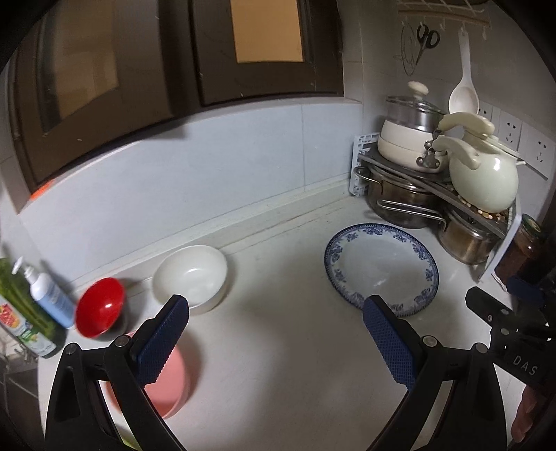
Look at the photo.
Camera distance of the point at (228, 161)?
35.0 cm

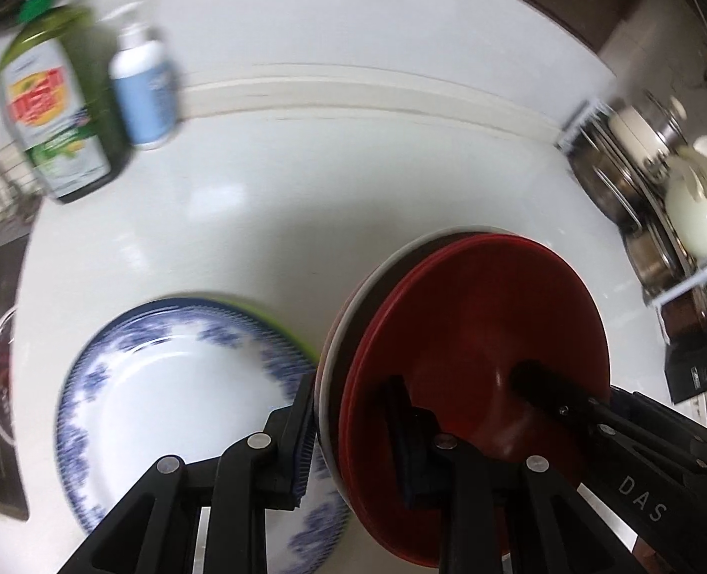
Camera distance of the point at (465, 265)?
11.8 cm

